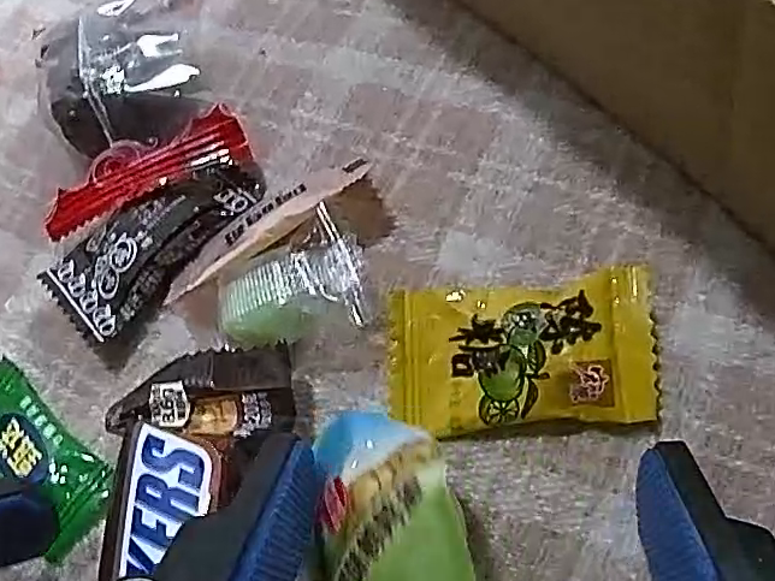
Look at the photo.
Tell me the width of the yellow candy in the real world. [inches] Roughly is fine. Answer: 1
How much distance separates the camera from the yellow candy? [inches] Roughly is fine. Answer: 5
